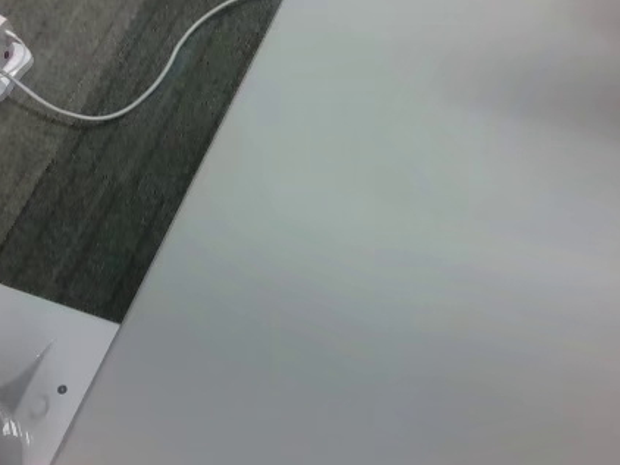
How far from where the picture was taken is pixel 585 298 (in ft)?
0.726

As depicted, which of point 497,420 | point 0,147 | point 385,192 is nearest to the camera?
point 497,420

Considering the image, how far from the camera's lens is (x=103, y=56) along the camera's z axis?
4.350 ft

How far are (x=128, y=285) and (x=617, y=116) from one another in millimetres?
968

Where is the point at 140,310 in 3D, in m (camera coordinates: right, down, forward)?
(-0.043, 0.020, 0.227)

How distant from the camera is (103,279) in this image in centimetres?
116.1

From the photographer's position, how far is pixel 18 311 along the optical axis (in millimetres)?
764

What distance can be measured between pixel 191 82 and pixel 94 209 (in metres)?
0.239

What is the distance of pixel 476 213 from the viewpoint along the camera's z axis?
0.234 meters

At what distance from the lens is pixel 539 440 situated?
0.206 m

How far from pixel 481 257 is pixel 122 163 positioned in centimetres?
106.3

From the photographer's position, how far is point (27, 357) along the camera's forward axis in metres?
0.745

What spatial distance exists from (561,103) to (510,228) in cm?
4.3

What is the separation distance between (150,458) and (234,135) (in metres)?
0.091

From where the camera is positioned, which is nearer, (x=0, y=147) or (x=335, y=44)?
(x=335, y=44)

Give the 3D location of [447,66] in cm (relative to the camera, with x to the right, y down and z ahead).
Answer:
(4.0, -4.8, 25.7)

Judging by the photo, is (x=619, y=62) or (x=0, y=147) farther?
(x=0, y=147)

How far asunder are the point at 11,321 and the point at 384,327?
1.987ft

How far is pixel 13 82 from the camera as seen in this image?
4.285ft

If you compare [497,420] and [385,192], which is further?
[385,192]

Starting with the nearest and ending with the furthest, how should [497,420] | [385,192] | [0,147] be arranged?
[497,420]
[385,192]
[0,147]

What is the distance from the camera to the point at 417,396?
21.2 cm

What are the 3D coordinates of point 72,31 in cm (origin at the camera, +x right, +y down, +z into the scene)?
(-36.4, -30.9, 135.2)
